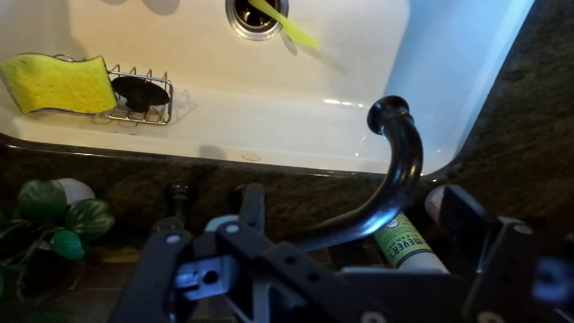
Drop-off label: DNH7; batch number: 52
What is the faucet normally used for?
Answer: It is used to run water into the sink.
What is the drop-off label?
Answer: DNH7
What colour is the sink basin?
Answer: White
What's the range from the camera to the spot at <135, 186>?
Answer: 18.6 inches.
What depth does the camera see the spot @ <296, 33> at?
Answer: 23.9 inches.
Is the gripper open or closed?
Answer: Open
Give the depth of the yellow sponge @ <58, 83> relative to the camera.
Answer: 17.1 inches.
